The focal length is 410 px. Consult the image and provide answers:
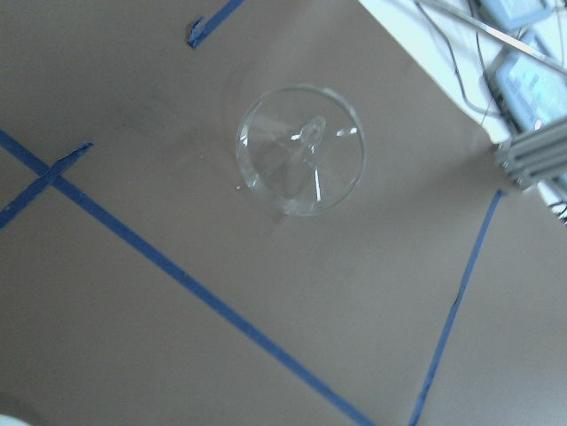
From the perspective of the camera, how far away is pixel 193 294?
33.8cm

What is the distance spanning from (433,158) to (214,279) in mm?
314

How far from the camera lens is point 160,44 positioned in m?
0.381

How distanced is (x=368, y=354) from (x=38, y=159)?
1.094 ft

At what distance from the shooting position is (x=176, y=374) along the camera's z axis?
0.317 metres

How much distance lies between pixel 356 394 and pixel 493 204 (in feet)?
1.026

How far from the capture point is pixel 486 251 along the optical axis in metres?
0.508

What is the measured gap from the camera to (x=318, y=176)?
423 millimetres

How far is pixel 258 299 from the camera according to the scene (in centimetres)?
36.2

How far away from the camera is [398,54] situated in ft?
1.715

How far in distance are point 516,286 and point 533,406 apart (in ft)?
0.462

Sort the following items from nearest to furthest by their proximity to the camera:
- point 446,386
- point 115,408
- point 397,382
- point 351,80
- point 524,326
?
point 115,408 → point 397,382 → point 446,386 → point 351,80 → point 524,326

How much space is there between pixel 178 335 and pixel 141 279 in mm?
53

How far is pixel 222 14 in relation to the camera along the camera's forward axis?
420 millimetres

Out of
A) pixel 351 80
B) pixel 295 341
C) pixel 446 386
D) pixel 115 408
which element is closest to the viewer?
pixel 115 408

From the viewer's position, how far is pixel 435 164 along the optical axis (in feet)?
1.655

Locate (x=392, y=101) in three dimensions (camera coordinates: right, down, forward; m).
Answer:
(0.131, -0.137, 0.498)

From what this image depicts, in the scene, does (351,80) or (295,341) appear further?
(351,80)

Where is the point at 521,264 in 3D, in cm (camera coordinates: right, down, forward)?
(30.8, 6.4, 53.2)

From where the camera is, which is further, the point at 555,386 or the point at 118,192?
the point at 555,386

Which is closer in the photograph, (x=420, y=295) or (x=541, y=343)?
(x=420, y=295)

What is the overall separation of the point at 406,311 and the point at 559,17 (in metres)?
0.933

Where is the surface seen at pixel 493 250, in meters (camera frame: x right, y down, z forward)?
(0.262, 0.045, 0.514)
